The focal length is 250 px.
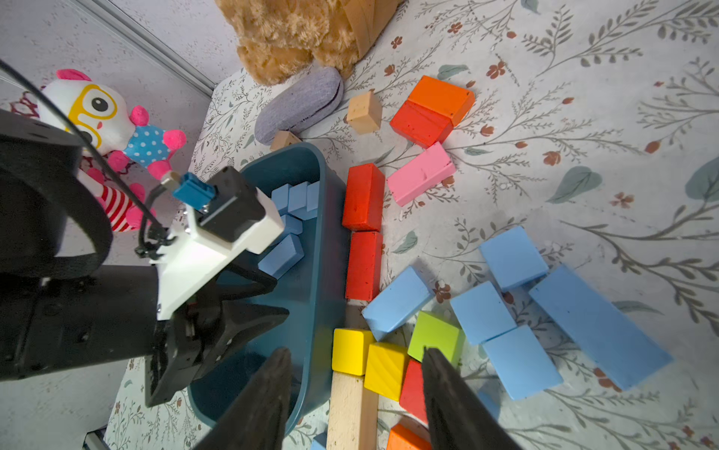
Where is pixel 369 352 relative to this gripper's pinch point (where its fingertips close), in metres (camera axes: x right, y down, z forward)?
(0.009, 0.046, 0.102)

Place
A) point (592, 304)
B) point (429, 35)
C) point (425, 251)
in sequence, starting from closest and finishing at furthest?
point (592, 304)
point (425, 251)
point (429, 35)

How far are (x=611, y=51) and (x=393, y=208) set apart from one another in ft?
0.67

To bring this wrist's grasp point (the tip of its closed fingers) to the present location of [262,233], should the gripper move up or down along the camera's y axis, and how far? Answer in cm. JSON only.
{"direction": "up", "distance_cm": 4.3}

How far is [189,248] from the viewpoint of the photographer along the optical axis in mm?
152

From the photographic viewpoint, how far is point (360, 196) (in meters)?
0.25

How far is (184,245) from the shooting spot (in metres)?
0.15

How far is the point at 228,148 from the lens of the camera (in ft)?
1.62

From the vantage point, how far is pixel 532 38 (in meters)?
0.23

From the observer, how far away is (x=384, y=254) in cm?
24.8

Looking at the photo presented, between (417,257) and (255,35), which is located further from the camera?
(255,35)

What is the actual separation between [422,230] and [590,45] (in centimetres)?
19.2

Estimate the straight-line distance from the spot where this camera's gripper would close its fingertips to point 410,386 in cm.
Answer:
10.5

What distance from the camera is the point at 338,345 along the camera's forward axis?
0.21 meters

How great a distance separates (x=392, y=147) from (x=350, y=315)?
17.2cm

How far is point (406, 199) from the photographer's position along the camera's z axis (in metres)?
0.24

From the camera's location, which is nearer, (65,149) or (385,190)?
(65,149)

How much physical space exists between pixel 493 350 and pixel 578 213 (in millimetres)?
109

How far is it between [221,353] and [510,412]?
20.1 centimetres

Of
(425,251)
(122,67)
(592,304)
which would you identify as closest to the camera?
(592,304)

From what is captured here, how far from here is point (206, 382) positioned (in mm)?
251

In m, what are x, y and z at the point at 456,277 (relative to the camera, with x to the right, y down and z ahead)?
(0.082, 0.044, 0.208)

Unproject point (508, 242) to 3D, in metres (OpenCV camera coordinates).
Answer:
(0.102, 0.014, 0.169)

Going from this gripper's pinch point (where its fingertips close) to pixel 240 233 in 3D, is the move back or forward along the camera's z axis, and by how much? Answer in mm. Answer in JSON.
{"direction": "forward", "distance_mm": 63}

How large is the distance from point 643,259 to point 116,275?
323 millimetres

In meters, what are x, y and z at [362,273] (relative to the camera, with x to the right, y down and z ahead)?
(0.005, 0.047, 0.238)

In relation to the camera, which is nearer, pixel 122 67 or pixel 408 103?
pixel 408 103
